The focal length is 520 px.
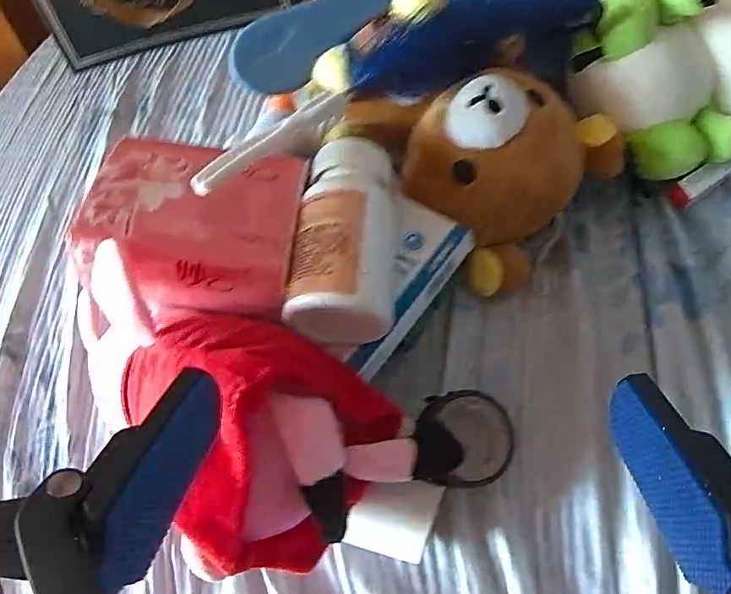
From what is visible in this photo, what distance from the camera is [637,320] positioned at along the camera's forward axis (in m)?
0.30

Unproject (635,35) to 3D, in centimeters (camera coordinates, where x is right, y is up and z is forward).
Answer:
(17.6, 16.8, 27.7)

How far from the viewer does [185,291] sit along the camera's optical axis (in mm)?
230

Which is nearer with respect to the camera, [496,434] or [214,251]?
[214,251]

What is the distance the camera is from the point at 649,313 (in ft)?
1.00

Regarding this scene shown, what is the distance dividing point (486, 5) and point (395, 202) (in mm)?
140

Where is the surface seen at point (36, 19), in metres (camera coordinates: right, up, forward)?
(-0.535, 0.411, 0.613)

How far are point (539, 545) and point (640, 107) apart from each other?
28.2cm

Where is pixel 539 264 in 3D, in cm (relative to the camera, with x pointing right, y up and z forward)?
(11.4, 2.0, 32.7)

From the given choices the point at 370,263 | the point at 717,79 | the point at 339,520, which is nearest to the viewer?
the point at 339,520

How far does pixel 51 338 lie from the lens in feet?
1.14

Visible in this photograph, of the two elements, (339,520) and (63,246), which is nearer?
(339,520)

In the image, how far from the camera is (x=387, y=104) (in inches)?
11.62

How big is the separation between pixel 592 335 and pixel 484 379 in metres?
0.07

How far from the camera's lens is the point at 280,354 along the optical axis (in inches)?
7.69

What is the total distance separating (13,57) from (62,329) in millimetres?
577

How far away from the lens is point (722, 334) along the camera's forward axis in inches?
11.45

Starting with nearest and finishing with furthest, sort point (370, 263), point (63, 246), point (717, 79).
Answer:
point (370, 263) → point (717, 79) → point (63, 246)

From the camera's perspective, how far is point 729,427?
26.4 centimetres

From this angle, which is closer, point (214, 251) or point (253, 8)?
point (214, 251)

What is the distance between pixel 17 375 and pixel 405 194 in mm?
322

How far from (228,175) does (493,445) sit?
7.92 inches

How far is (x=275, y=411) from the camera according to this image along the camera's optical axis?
0.599 ft
